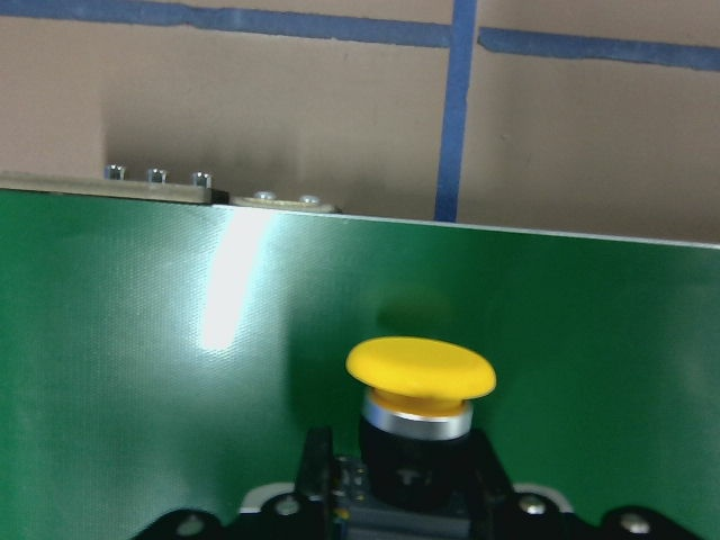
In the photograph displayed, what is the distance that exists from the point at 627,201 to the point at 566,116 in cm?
4.8

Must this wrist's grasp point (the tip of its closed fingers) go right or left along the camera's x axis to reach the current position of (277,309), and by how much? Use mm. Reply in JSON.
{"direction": "left", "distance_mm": 41}

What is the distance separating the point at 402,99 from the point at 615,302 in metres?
0.124

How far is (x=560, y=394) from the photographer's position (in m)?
0.175

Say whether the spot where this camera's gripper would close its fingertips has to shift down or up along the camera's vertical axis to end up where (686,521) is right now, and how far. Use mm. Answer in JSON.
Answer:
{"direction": "down", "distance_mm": 29}

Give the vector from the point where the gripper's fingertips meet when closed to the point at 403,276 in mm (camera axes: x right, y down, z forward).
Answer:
(1, -56, 10)

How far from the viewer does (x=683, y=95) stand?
231mm

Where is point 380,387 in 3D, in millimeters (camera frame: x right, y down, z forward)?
(5, 30, 137)

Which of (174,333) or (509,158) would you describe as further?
(509,158)

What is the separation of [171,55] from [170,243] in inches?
4.23

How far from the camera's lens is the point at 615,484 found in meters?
0.178

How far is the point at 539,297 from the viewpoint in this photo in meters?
0.171

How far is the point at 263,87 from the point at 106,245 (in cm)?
10.3

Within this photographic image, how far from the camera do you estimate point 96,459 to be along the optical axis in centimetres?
17.7

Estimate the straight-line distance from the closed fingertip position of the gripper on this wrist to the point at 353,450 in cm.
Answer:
2.3

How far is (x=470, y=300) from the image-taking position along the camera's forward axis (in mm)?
171

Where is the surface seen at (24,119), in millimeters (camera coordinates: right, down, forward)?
(-151, -68, 232)

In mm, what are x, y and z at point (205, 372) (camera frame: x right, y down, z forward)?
(-53, 34, 174)

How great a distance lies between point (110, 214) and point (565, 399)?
6.34 inches

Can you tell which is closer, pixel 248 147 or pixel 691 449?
pixel 691 449

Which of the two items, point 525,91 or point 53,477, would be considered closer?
point 53,477

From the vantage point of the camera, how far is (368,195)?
23.5cm

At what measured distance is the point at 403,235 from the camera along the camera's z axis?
168 mm

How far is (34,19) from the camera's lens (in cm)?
22.8
